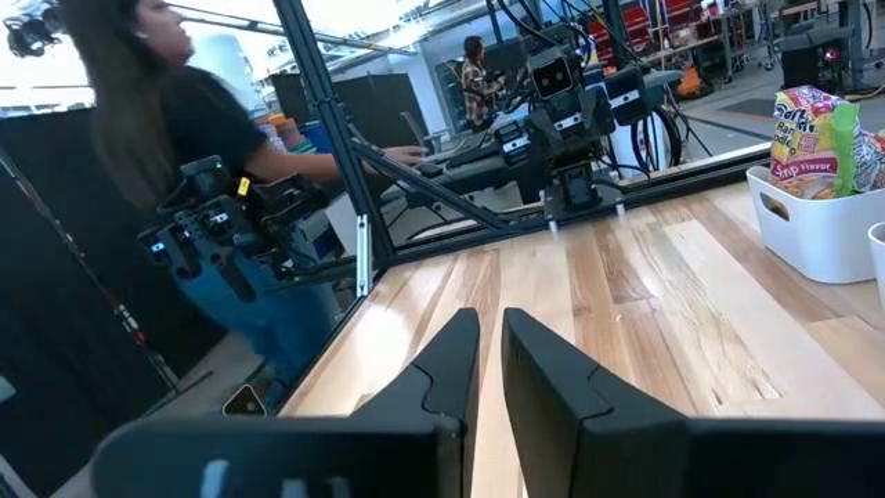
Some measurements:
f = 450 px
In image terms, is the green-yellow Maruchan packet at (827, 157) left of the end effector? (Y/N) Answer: N
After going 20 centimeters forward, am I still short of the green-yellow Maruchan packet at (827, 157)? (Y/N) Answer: Y
